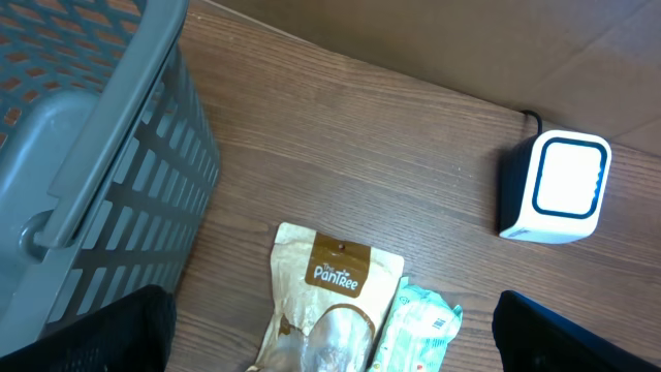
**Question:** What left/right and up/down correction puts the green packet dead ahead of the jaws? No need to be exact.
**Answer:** 0.10 m right, 0.23 m down

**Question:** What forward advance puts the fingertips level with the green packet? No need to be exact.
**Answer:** Approximately 0.20 m

